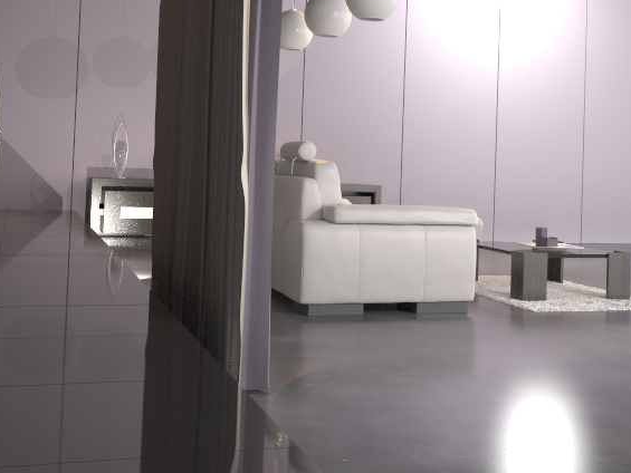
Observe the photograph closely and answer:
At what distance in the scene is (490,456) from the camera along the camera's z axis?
8.55 ft

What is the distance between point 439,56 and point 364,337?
18.6 ft

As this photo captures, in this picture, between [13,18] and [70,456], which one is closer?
[70,456]

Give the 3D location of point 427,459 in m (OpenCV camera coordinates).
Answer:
(0.29, 0.56, 2.58)

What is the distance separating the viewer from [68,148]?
8.57m

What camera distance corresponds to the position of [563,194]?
391 inches

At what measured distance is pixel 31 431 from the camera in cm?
166

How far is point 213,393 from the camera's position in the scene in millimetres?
1945

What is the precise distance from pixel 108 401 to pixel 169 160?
7.59 feet

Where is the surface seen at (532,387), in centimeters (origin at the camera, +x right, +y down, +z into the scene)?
(74, 52, 342)

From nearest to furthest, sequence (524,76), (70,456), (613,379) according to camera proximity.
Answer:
(70,456), (613,379), (524,76)

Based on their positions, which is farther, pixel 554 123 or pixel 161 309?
pixel 554 123

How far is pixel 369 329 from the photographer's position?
453 cm

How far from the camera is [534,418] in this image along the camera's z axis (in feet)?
9.84

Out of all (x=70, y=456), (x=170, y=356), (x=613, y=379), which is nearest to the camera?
(x=70, y=456)

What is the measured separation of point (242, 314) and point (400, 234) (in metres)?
2.32

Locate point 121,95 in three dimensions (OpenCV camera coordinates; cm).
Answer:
(-168, -123, 864)

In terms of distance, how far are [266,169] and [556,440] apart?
120cm

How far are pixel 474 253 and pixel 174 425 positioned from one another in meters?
3.52

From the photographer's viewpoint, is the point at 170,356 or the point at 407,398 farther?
the point at 407,398

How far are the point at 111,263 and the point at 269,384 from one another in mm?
1107

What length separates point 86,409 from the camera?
1.80 metres

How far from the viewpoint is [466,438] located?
2.77 metres
